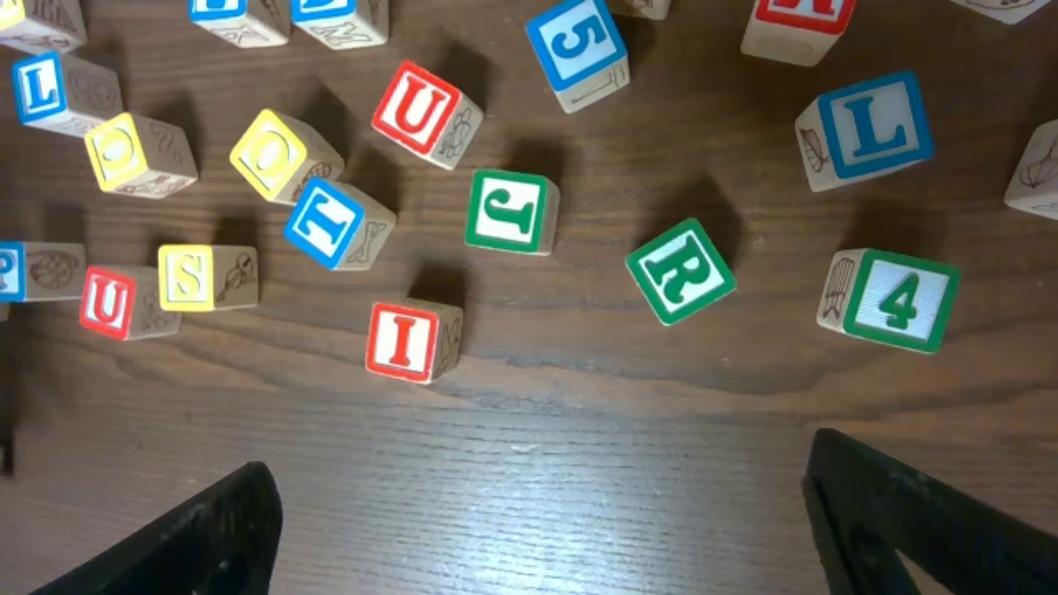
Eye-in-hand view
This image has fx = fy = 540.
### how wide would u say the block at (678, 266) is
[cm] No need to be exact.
~3cm.

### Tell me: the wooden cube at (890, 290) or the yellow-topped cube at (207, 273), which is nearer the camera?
The wooden cube.

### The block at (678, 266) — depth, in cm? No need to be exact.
~19cm.

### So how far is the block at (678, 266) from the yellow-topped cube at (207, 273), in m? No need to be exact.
~0.20m.

